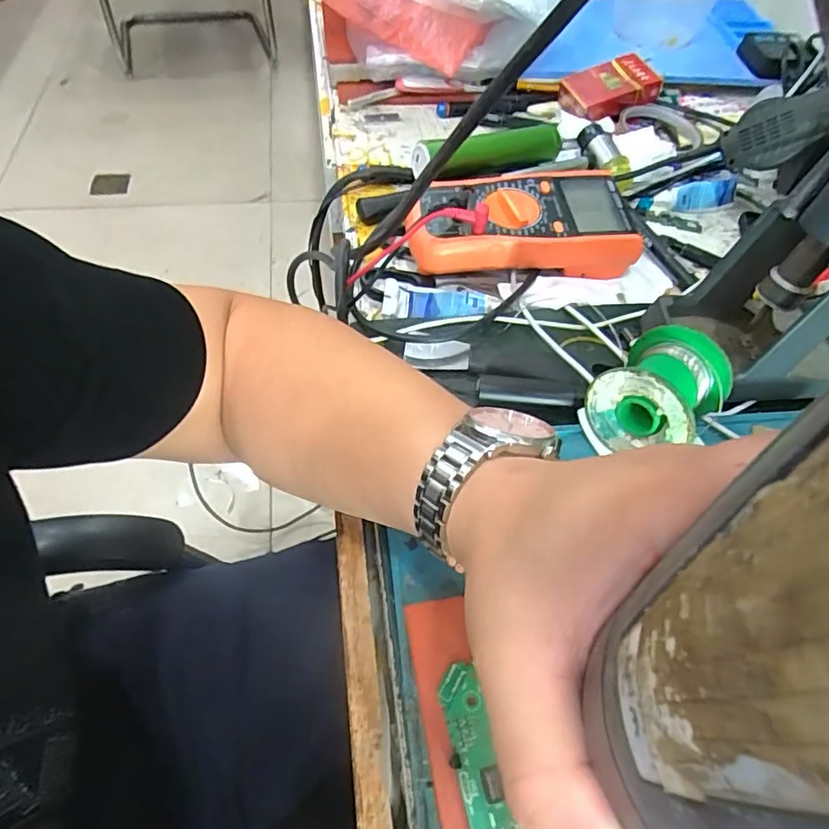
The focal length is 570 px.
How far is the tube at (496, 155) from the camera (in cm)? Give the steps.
Opposite edges: (411, 164), (561, 142)
Real span ≈ 13.9 cm
Span in pixels = √((561 − 411)² + (164 − 142)²) = 152 px
Depth = focal length × real span / span in pixels = 570 × 13.9 / 152 = 52.1 cm
